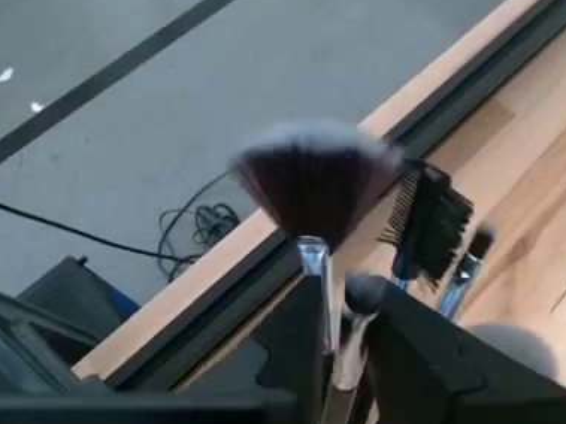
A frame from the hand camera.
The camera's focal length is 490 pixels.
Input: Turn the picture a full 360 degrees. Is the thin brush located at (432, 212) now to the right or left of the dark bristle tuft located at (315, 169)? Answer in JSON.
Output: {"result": "right"}
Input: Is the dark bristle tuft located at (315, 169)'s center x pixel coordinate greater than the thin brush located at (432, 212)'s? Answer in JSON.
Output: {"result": "no"}
